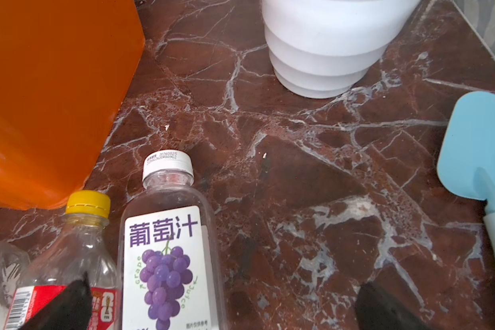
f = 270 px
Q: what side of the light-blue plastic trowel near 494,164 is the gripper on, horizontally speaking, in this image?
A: left
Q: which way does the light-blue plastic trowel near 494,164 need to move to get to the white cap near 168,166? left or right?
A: left
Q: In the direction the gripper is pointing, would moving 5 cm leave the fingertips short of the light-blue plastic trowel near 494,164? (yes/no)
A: yes
